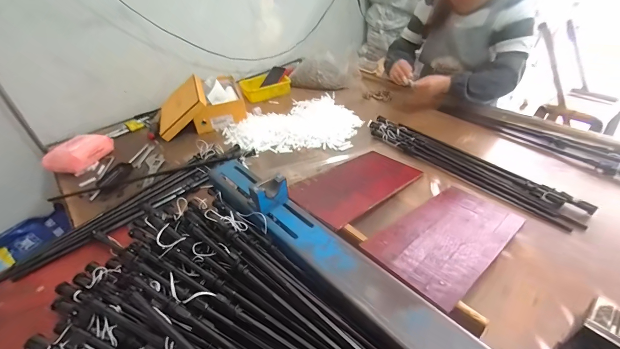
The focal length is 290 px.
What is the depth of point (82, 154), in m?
0.865
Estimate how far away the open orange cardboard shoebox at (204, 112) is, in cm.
110.4
